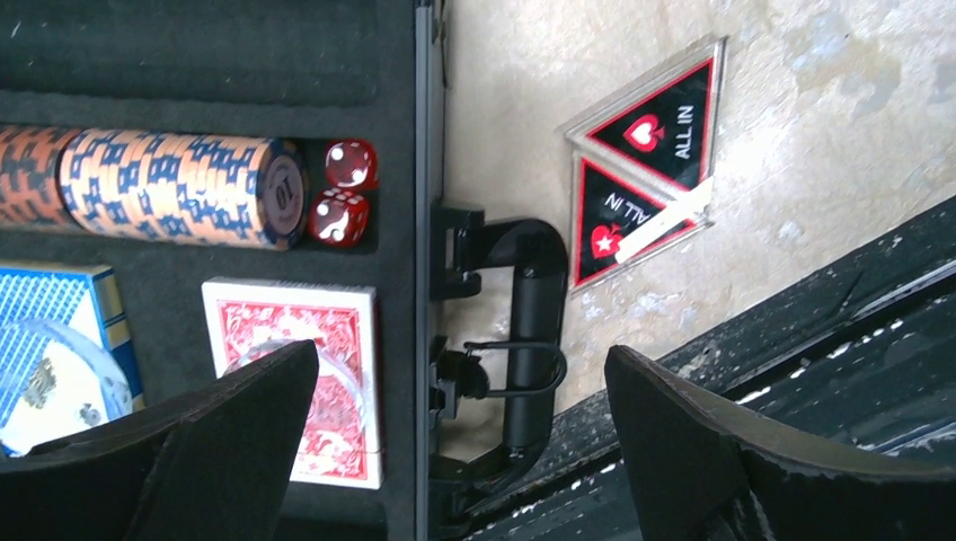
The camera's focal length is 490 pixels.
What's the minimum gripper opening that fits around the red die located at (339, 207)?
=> 0.020 metres
